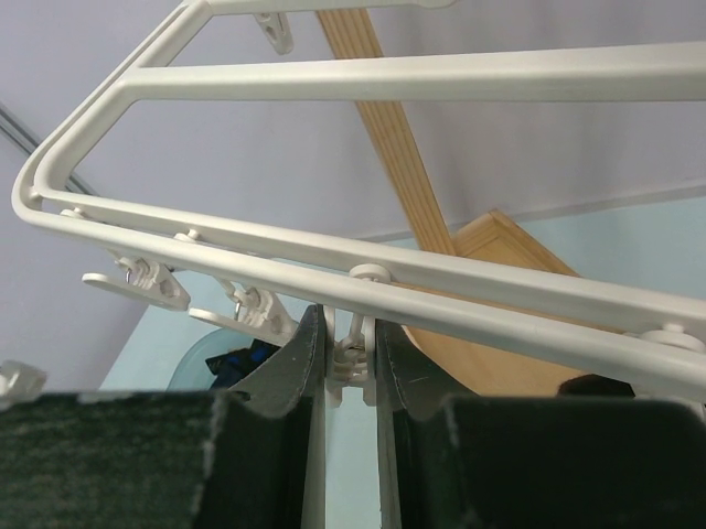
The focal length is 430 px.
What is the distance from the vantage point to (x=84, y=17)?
610 millimetres

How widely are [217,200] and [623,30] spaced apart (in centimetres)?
69.7

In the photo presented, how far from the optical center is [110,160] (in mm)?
819

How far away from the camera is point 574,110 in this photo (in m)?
0.580

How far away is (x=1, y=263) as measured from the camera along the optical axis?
75.2cm

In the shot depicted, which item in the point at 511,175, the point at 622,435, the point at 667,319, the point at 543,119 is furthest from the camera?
the point at 511,175

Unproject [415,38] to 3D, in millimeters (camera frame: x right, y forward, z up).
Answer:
(73, 543, 291)

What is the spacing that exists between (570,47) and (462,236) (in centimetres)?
28.5

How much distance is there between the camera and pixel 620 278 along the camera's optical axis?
0.572 m

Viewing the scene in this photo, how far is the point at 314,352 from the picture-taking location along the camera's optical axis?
102 millimetres

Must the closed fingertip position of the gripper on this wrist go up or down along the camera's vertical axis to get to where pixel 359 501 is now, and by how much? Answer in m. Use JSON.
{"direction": "down", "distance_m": 0.266}

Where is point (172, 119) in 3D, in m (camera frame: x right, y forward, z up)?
(-0.312, 0.720, 0.249)

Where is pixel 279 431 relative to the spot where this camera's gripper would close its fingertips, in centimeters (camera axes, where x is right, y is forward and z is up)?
(-0.7, -10.4, 0.0)

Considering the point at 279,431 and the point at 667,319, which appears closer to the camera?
the point at 279,431

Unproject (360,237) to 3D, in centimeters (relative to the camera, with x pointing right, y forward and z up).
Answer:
(0.4, 85.2, 5.9)

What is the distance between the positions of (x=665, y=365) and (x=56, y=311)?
992 mm

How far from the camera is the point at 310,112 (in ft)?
2.180

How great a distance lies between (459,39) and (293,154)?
1.051 ft

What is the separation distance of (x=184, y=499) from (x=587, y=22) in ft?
2.055

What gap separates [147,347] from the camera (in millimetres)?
897

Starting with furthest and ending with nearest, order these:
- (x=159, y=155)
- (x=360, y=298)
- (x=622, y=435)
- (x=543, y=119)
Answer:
(x=159, y=155) > (x=543, y=119) > (x=360, y=298) > (x=622, y=435)

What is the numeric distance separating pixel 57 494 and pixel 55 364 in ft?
3.223

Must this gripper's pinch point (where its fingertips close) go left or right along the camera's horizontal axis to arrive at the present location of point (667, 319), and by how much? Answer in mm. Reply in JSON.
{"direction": "right", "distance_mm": 66}

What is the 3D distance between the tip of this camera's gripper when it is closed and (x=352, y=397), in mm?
495

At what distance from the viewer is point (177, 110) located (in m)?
0.705

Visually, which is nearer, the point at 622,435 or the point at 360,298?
the point at 622,435

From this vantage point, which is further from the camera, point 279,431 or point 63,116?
point 63,116
